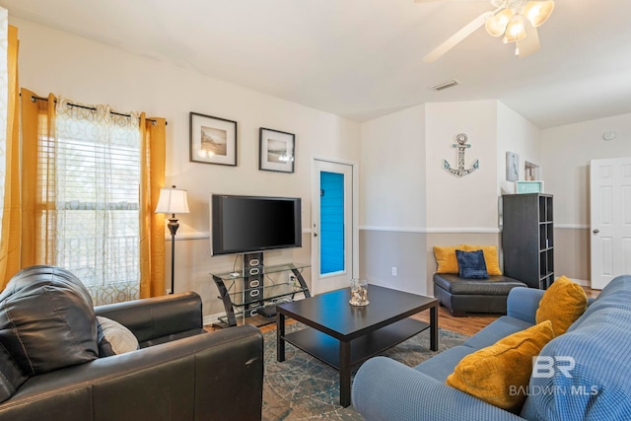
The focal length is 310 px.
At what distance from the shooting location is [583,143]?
481 centimetres

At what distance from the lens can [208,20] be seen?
229 cm

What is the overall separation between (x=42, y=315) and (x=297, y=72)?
2.83m

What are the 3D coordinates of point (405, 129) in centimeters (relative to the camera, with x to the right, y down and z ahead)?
(126, -113, 427)

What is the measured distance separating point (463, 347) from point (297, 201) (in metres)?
2.39

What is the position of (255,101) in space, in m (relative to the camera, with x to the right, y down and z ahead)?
(-0.70, -1.29, 3.59)

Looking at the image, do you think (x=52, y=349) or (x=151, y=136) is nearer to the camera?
(x=52, y=349)

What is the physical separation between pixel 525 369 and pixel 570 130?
555cm

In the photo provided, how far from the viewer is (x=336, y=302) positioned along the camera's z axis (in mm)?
2451

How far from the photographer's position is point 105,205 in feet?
8.27

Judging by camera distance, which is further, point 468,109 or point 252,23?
point 468,109

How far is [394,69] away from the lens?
3.06m

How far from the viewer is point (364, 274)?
15.9 ft

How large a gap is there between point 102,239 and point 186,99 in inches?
60.8

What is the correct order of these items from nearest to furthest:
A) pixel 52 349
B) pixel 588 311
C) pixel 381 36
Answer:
1. pixel 52 349
2. pixel 588 311
3. pixel 381 36

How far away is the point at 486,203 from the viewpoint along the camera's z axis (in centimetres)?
397

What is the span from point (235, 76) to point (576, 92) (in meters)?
3.99

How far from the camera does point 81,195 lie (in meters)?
2.44

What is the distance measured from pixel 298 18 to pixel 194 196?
1896 millimetres

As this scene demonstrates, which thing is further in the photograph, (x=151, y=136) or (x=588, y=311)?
(x=151, y=136)

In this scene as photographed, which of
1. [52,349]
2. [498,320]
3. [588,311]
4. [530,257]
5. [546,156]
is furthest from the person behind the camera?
[546,156]

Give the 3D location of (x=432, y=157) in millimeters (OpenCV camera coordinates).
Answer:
(1543, -703, 4031)

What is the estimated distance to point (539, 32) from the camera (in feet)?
8.03
